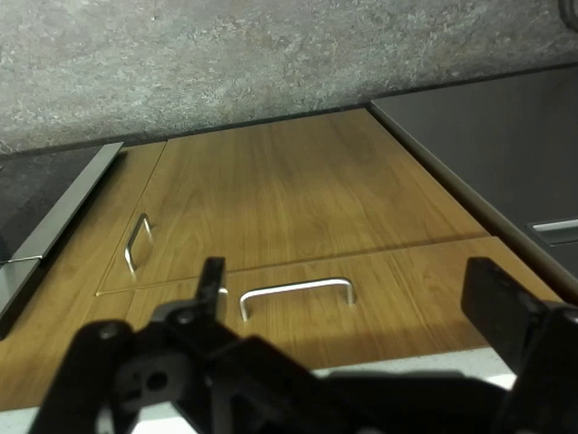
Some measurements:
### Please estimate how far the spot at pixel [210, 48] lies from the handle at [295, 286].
770 mm

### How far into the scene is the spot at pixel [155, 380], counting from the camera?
112 mm

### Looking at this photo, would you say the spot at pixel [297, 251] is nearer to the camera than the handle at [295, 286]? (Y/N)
N

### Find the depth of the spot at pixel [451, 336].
365 mm

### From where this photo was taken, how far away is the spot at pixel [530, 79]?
923 mm

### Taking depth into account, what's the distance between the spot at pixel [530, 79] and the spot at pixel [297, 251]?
702 mm

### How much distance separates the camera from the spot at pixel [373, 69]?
1036 mm

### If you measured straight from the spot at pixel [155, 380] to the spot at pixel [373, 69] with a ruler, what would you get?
1026 mm

